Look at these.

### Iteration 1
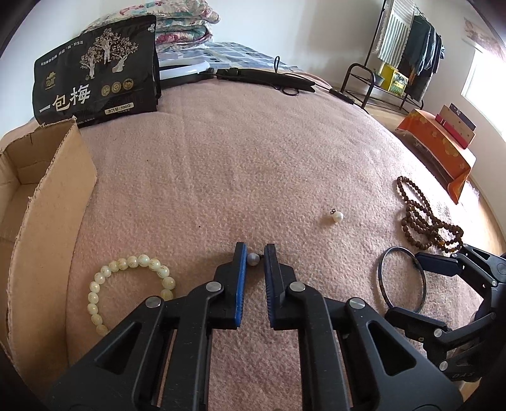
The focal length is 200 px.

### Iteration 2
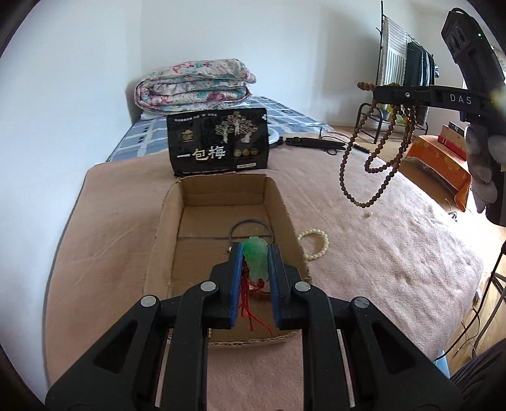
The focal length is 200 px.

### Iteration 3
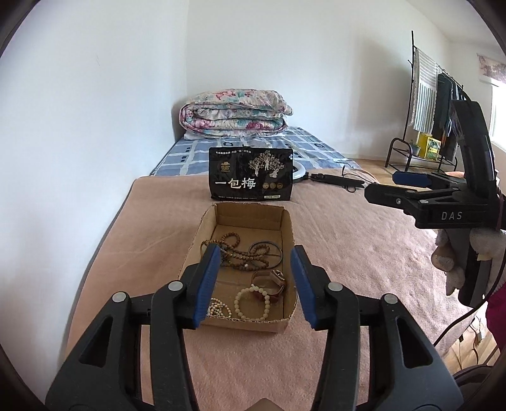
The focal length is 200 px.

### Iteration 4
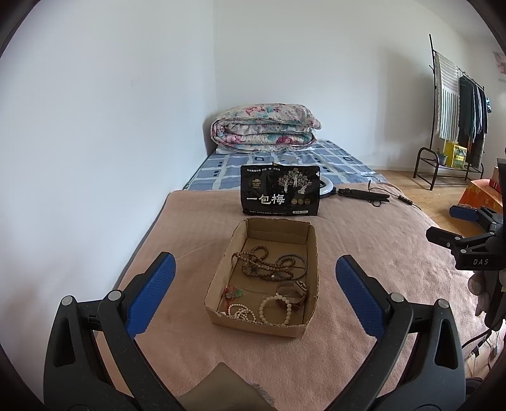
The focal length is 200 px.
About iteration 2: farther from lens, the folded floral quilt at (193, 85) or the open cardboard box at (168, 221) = the folded floral quilt
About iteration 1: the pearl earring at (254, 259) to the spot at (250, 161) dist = 9.9 cm
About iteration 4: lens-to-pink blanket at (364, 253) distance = 41.4 cm
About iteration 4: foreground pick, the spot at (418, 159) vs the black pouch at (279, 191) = the black pouch at (279, 191)
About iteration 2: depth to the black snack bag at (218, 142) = 43.1 cm
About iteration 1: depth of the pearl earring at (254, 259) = 11.9 cm
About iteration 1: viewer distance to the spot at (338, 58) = 148.2 cm
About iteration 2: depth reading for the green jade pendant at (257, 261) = 11.7 cm
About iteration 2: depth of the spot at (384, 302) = 20.8 cm
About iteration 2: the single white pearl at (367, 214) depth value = 35.8 cm
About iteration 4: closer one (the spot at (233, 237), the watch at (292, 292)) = the watch at (292, 292)
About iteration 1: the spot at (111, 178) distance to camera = 14.5 cm
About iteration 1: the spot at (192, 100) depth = 26.5 cm
